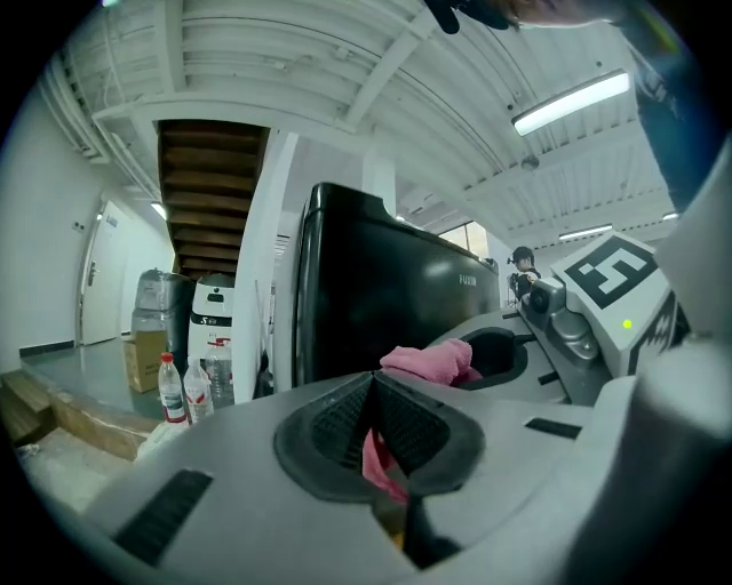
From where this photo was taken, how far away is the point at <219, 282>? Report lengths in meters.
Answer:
I'd estimate 1.400 m.
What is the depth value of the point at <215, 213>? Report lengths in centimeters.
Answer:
About 171.4 cm.
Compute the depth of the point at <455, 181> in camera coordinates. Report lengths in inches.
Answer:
Its depth is about 82.3 in.
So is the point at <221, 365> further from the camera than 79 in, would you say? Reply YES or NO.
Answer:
NO
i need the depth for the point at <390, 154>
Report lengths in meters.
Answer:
Maybe 1.461 m.
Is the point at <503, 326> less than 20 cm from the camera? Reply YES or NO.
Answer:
YES
